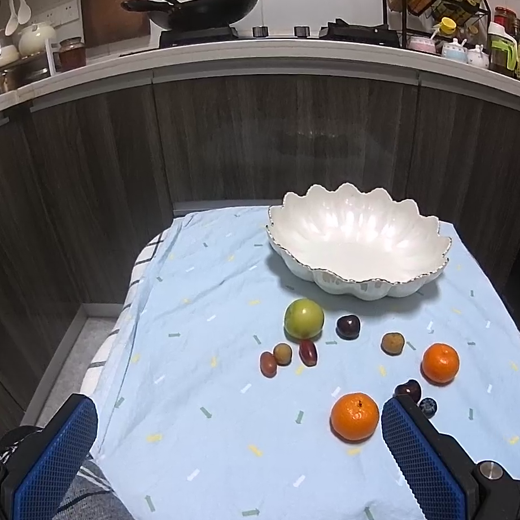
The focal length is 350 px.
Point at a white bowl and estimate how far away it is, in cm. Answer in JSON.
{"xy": [351, 242], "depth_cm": 57.3}
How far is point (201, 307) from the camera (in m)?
0.466
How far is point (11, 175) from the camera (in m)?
0.696
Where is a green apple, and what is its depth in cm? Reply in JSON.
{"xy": [304, 318], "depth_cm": 39.6}
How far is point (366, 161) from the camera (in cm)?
72.9
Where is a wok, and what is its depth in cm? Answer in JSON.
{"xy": [219, 10], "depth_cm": 68.4}
